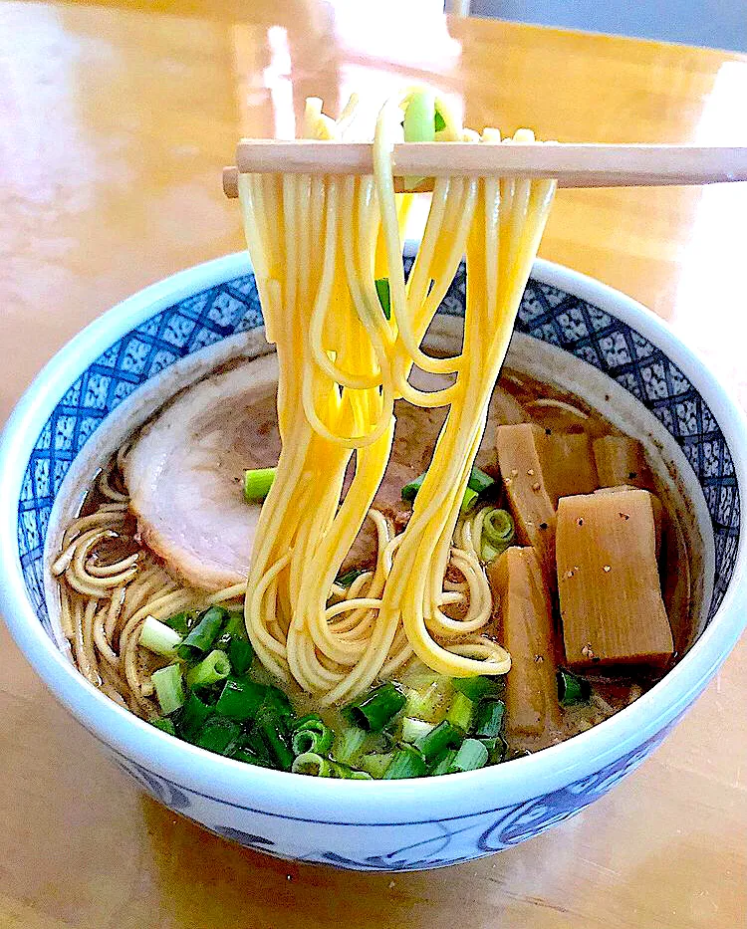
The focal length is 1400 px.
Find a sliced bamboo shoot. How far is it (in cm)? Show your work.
Position in the image: (527, 640)
Opposite edges: (515, 547), (537, 734)
Apparent span = √((537 − 515)² + (734 − 547)²) = 188 px
Physical span ≈ 4.3 cm
Depth = focal length × physical span / apparent span = 1400 × 4.3 / 188 = 32.0 cm
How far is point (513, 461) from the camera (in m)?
0.355
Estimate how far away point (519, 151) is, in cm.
25.9
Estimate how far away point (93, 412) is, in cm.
35.0
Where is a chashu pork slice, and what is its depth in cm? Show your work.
Position in the image: (241, 440)
Opposite edges: (130, 494), (525, 416)
Apparent span = √((525 − 130)² + (494 − 416)²) = 403 px
Physical span ≈ 10.5 cm
Depth = focal length × physical span / apparent span = 1400 × 10.5 / 403 = 36.5 cm
